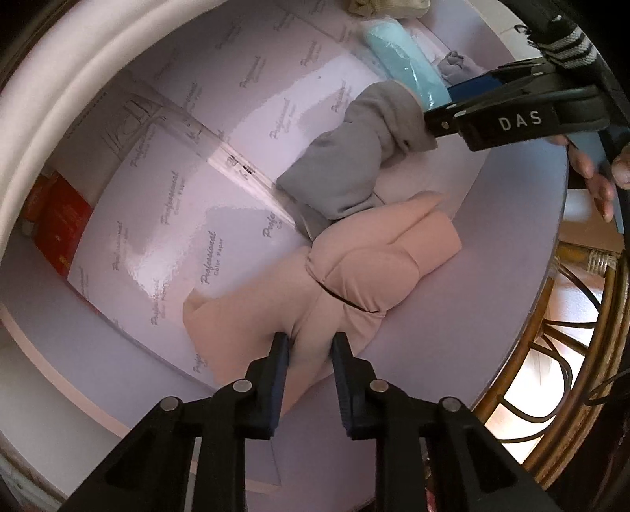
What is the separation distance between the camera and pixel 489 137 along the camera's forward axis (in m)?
0.101
